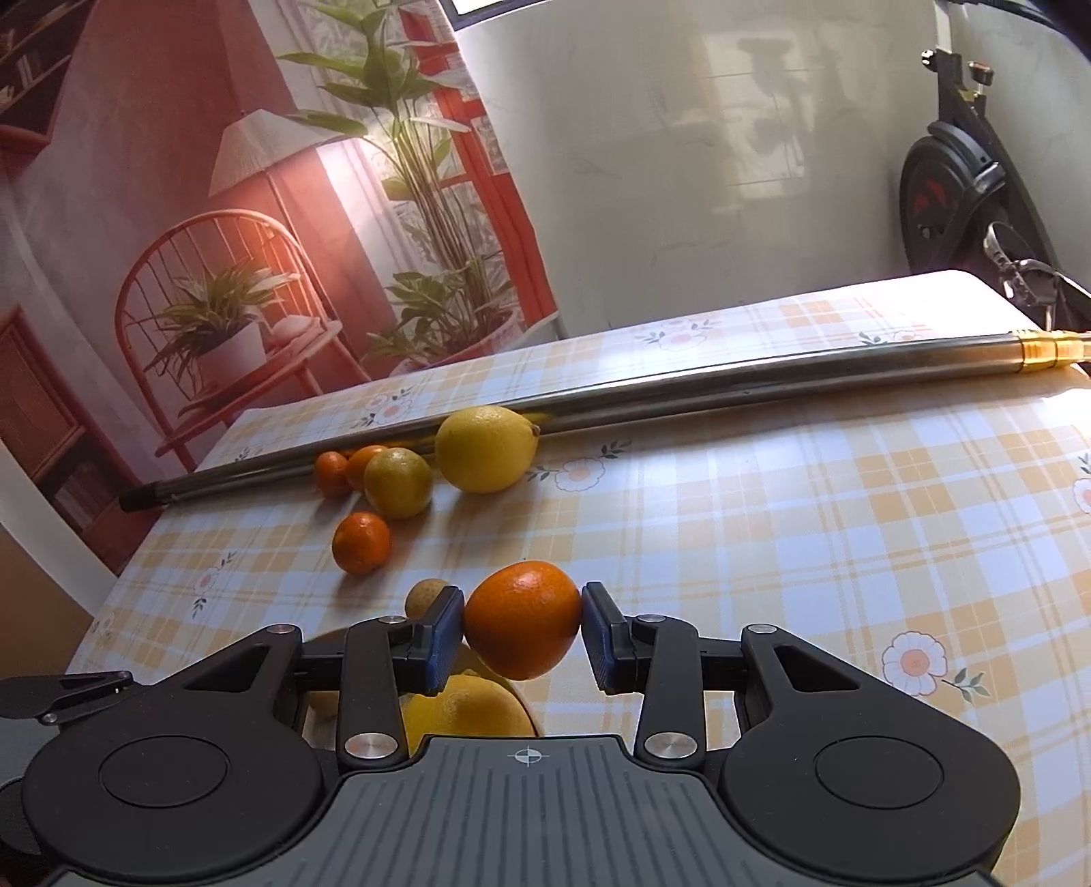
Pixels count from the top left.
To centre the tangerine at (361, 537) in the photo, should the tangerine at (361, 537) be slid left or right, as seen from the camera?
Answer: right
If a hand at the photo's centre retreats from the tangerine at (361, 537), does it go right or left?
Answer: right
